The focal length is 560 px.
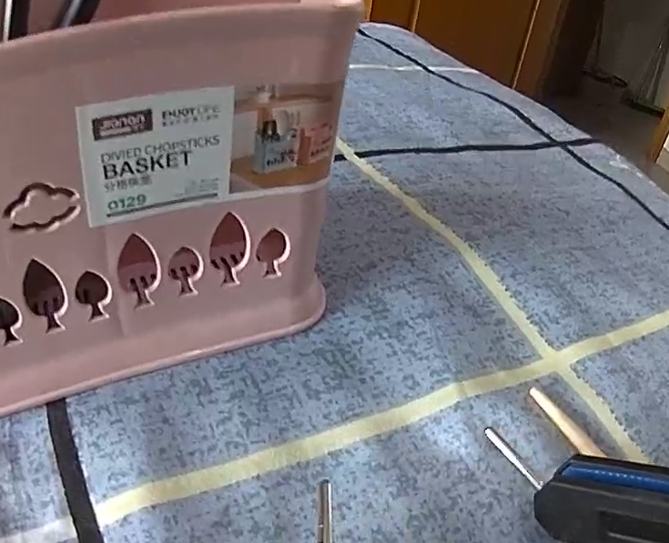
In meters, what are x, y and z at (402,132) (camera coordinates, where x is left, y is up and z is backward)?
(-0.041, 0.086, -0.333)

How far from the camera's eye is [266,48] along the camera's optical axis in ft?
0.423

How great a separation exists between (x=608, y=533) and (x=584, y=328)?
113 mm

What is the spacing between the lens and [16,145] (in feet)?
0.374

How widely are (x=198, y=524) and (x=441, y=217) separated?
0.177 metres

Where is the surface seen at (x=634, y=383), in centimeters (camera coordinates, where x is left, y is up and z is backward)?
(-11.6, -3.7, -19.1)

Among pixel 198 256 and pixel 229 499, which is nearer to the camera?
pixel 229 499

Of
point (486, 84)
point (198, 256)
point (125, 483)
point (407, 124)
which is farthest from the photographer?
point (486, 84)

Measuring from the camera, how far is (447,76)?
45.5 cm

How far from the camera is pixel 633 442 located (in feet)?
0.556

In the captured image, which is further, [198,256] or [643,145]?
[643,145]

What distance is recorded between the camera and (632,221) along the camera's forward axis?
29.5 centimetres

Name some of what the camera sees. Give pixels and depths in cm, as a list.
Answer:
- metal chopstick (325, 519): 12.6 cm
- desk (512, 237): 25.2 cm
- pink basket (76, 201): 13.1 cm

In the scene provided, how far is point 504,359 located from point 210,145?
12.4 centimetres

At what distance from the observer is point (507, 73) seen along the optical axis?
1.694 m

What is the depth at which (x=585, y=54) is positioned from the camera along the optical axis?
9.519ft

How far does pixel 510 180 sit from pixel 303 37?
20.2 cm

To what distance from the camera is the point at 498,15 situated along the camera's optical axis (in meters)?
1.506
